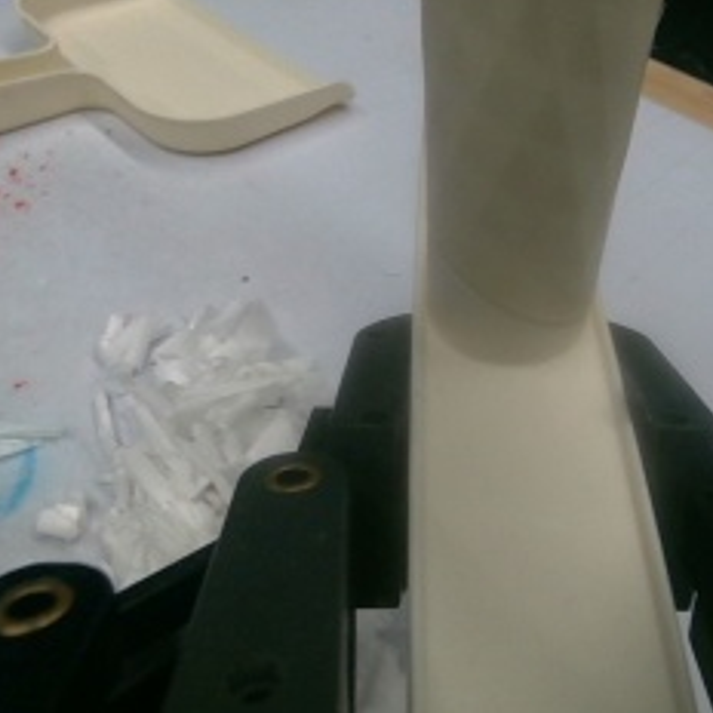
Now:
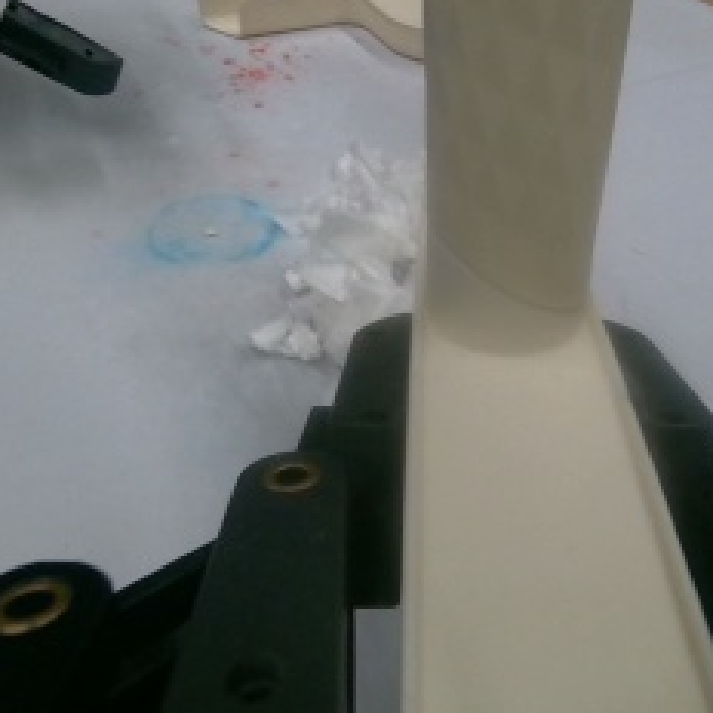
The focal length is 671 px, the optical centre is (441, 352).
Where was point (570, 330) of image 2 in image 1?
moved
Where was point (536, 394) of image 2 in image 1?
moved
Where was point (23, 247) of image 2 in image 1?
out of view
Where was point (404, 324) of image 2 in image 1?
on the gripper
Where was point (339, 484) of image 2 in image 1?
on the gripper
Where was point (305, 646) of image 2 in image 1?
on the gripper
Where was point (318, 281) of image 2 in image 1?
[101, 534]
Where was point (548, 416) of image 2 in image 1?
moved
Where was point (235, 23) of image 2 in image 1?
out of view
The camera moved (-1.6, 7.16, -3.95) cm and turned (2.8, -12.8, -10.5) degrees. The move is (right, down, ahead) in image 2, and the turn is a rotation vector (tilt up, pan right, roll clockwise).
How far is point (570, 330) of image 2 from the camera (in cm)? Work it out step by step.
In image 1: it moved, so can't triangulate
Depth by eye ~ 9.6 cm
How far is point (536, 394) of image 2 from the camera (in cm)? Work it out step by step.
In image 1: it moved, so can't triangulate
Depth by eye ~ 8.7 cm
